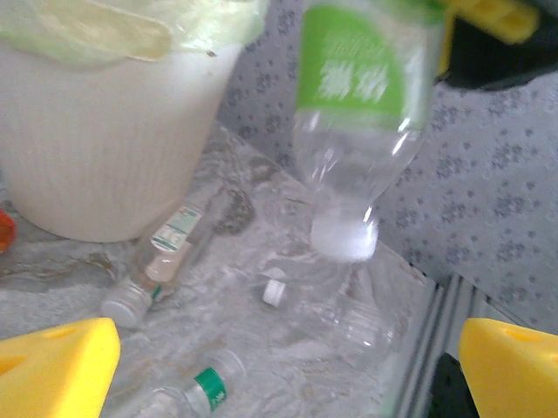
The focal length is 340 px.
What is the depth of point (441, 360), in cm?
48.2
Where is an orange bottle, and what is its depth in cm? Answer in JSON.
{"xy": [6, 224], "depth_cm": 33.6}
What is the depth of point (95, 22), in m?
0.235
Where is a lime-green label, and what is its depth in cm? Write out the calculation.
Position in the image: (350, 69)
Endpoints: (300, 56), (397, 64)
Apparent span = √((397 − 300)² + (64 − 56)²) = 97 px
Real span ≈ 4.0 cm
Distance from the camera = focal length × real span ÷ apparent span = 340 × 4.0 ÷ 97 = 14.0 cm
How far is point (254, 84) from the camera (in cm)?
74.7
